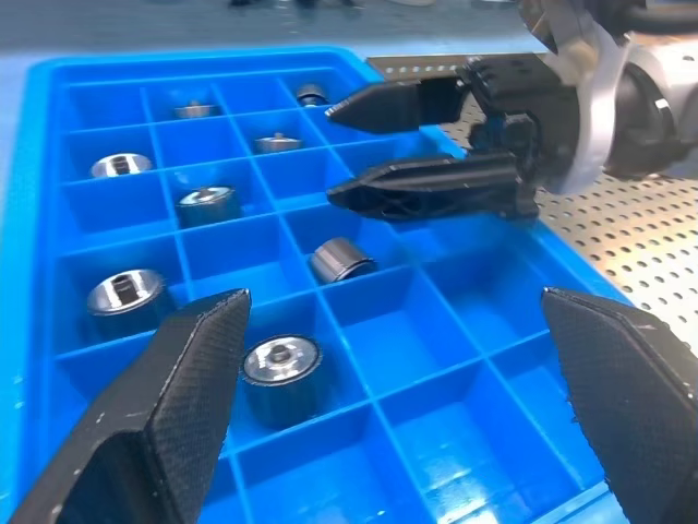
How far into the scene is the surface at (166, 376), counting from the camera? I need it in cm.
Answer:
6.6 cm.
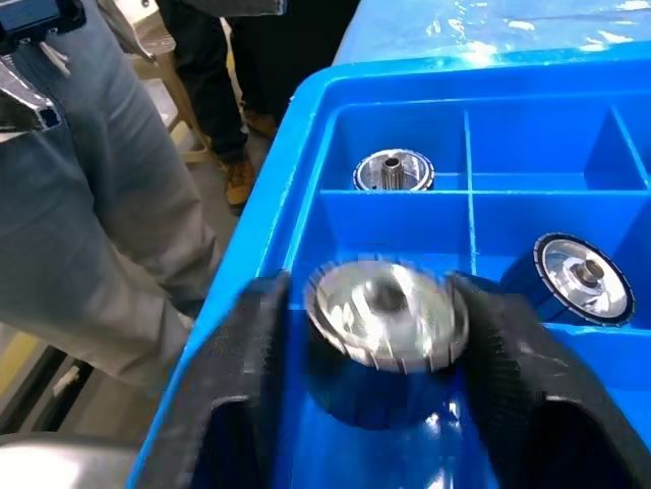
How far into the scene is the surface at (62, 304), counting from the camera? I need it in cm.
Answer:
49.2 cm.
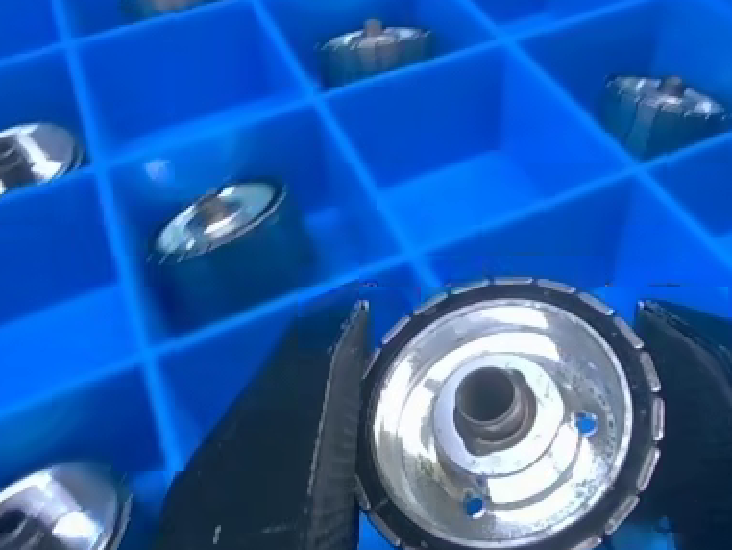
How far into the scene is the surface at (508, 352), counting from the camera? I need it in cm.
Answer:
9.9 cm.
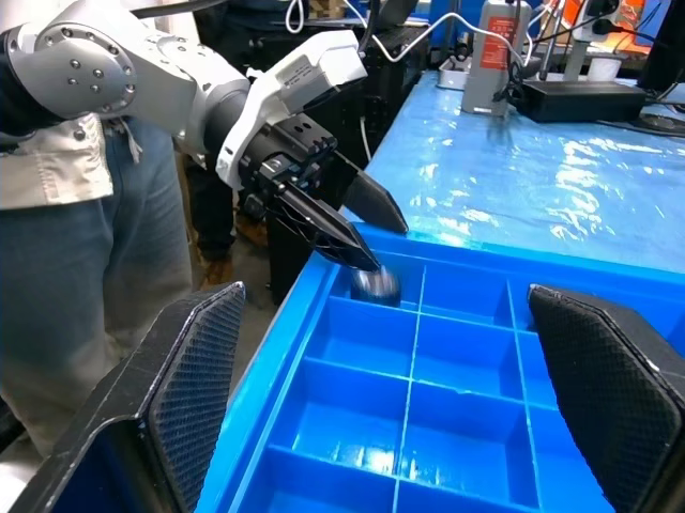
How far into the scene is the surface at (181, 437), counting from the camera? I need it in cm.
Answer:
6.7 cm.
